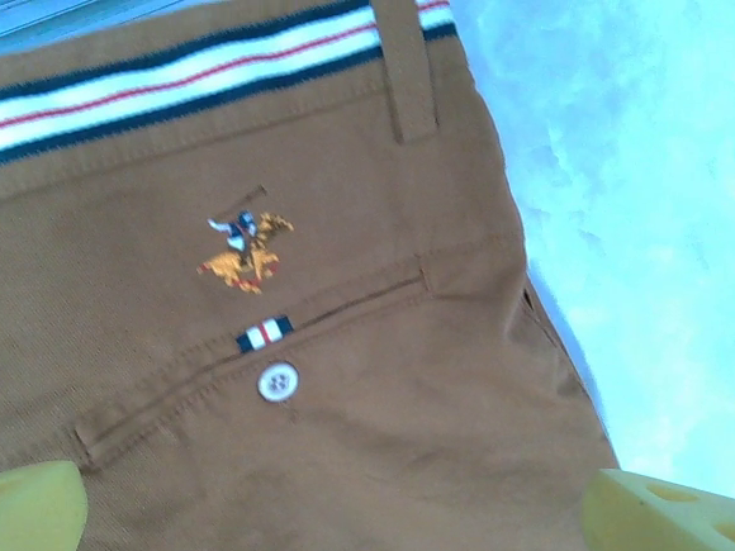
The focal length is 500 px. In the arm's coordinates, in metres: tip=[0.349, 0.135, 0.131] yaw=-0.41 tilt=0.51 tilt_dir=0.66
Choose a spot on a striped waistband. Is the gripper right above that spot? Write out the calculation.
Striped waistband: pixel (161, 82)
Spot straight below the gripper: (261, 387)
Error right in the picture ≈ -0.039 m
Error up in the picture ≈ 0.118 m
Picture right, in the arm's axes = (cos(yaw), sin(yaw)) = (cos(-0.41), sin(-0.41)) = (0.917, -0.399)
Picture up, in the arm's axes = (-sin(yaw), cos(yaw)) = (0.399, 0.917)
Move = error right · picture right + error up · picture up = -0.039 · (0.917, -0.399) + 0.118 · (0.399, 0.917) = (0.011, 0.124) m
New position = tip + move = (0.349, 0.135) + (0.011, 0.124) = (0.360, 0.259) m
Distance to move = √(0.011² + 0.124²) = 0.124 m
Lined up (within 0.02 m)? 0.124 ≥ 0.02, so no
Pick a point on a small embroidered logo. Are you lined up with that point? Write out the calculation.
Small embroidered logo: pixel (243, 247)
Spot straight below the gripper: (261, 387)
Error right in the picture ≈ -0.007 m
Error up in the picture ≈ 0.057 m
Picture right, in the arm's axes = (cos(yaw), sin(yaw)) = (cos(-0.41), sin(-0.41)) = (0.917, -0.399)
Picture up, in the arm's axes = (-sin(yaw), cos(yaw)) = (0.399, 0.917)
Move = error right · picture right + error up · picture up = -0.007 · (0.917, -0.399) + 0.057 · (0.399, 0.917) = (0.016, 0.055) m
New position = tip + move = (0.349, 0.135) + (0.016, 0.055) = (0.365, 0.190) m
Distance to move = √(0.016² + 0.055²) = 0.057 m
Lined up (within 0.02 m)? 0.057 ≥ 0.02, so no
